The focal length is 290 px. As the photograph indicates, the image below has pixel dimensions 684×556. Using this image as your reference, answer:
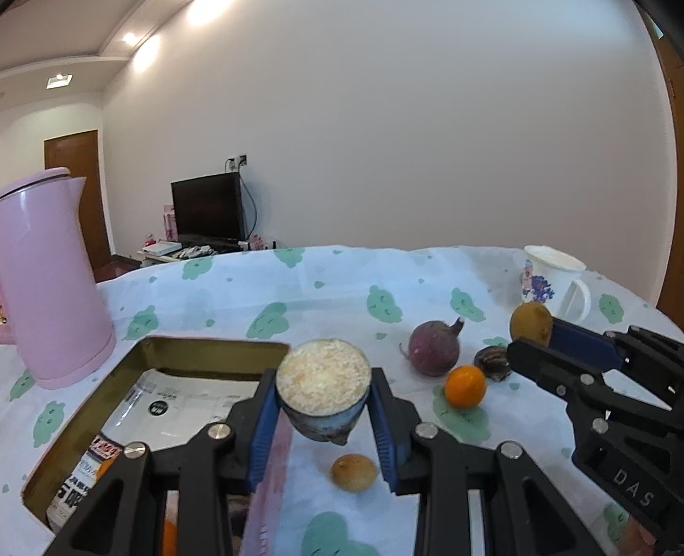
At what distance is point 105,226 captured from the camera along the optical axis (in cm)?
303.5

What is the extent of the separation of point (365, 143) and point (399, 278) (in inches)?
44.19

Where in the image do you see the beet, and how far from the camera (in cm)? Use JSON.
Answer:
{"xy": [433, 349], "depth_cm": 23.3}

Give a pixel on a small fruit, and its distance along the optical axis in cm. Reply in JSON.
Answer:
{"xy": [353, 472], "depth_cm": 13.7}

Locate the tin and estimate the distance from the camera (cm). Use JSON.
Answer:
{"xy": [208, 353], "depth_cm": 22.5}

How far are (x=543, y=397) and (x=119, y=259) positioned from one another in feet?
14.370

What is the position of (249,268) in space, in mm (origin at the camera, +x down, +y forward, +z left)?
(-14, 374, 123)

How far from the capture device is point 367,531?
11.3 cm

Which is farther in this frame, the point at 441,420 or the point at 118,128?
the point at 118,128

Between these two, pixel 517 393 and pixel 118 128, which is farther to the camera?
pixel 118 128

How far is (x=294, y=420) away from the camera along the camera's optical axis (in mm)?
95

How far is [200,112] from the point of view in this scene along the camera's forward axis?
5.593 ft

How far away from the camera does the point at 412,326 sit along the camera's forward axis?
13.07 inches

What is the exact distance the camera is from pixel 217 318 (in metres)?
0.332

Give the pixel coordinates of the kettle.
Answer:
(44, 282)

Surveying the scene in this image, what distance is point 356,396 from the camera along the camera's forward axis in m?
0.094

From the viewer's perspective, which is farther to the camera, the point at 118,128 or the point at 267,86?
the point at 118,128

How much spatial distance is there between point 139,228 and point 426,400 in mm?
3325

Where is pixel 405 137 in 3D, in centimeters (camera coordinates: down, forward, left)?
(-65.5, 121.0, -30.1)

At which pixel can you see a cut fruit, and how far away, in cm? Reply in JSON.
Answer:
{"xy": [323, 390], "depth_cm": 9.6}

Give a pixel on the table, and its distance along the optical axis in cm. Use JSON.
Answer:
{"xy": [247, 287], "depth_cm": 35.9}

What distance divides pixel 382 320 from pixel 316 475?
21.6 cm

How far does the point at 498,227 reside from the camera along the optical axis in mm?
1143
